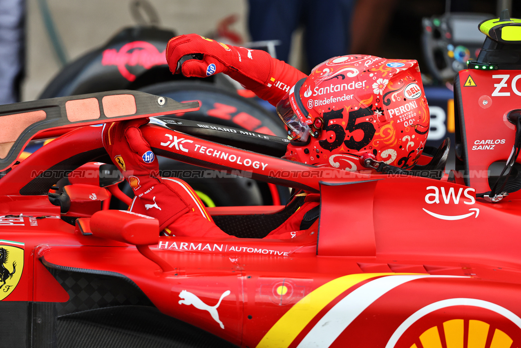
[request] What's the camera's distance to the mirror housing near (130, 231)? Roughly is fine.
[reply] 1.3 m
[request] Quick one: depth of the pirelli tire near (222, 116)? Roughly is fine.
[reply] 2.1 m
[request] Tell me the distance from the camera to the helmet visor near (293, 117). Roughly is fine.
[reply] 1.6 m
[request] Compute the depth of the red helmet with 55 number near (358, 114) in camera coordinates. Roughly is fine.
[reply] 1.5 m
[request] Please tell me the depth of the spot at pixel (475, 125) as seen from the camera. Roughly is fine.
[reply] 1.6 m
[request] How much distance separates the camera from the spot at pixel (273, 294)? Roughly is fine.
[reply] 1.4 m
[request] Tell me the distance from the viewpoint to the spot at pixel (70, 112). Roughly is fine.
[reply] 1.5 m
